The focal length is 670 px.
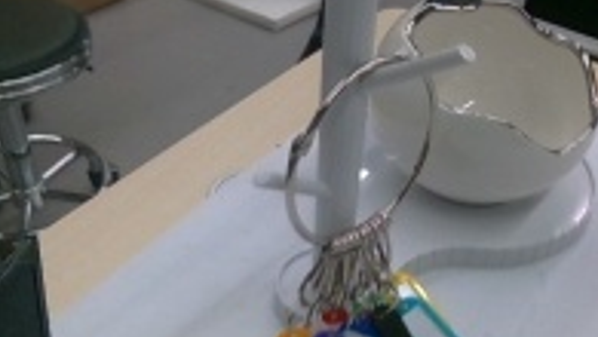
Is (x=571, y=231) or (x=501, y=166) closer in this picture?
(x=501, y=166)

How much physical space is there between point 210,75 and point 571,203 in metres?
1.537

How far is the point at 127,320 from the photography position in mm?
340

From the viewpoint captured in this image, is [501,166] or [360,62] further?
[501,166]

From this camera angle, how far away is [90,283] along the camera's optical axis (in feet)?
1.260

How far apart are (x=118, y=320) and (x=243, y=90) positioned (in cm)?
147.6

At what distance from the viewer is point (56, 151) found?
145.5 cm

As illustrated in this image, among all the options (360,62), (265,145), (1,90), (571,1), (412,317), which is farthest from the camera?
(571,1)

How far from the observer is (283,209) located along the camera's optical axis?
1.358ft

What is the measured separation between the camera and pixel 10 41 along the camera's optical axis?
1.014m

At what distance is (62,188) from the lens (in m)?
1.380

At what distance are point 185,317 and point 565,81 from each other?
267 mm

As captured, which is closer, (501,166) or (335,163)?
(335,163)

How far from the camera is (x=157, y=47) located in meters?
1.991

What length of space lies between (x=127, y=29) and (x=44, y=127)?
1.854ft

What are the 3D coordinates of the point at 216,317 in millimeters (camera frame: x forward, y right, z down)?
(343, -43, 78)

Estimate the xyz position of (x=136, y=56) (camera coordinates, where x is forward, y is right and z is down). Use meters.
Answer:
(1.942, -0.464, -0.316)

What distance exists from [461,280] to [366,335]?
0.256 feet

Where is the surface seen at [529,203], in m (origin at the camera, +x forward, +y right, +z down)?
(0.406, 0.141, 0.022)

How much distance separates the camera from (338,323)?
1.050 feet

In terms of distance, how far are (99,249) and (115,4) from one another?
1.990 metres

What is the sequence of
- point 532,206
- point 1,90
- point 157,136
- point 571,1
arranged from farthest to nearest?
point 571,1
point 157,136
point 1,90
point 532,206

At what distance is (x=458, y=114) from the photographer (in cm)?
34.3
